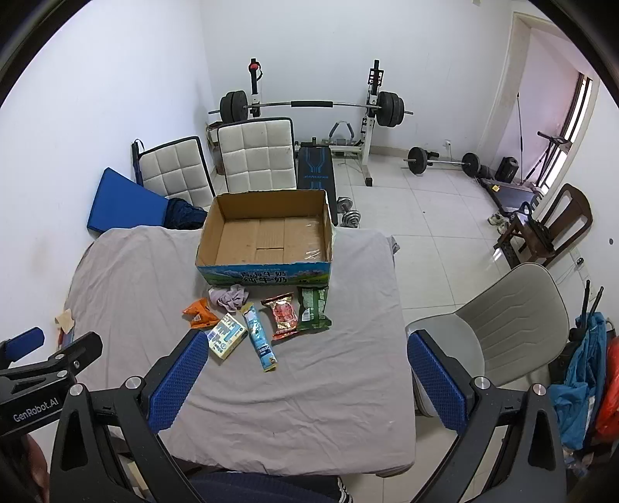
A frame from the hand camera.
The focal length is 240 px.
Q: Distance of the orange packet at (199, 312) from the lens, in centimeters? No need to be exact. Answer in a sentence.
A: The orange packet at (199, 312) appears at a camera distance of 53 cm.
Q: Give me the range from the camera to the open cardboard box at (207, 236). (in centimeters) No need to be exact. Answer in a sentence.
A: Along the camera's viewing axis, the open cardboard box at (207, 236) is 61 cm out.
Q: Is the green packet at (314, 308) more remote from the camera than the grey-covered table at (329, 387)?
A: Yes.
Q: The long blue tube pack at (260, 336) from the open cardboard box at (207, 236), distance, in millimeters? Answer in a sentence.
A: The distance of the long blue tube pack at (260, 336) from the open cardboard box at (207, 236) is about 304 mm.
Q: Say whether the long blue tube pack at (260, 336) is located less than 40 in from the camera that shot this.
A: Yes.
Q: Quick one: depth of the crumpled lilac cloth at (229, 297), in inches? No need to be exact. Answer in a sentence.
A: Relative to the camera, the crumpled lilac cloth at (229, 297) sits at a depth of 22 in.
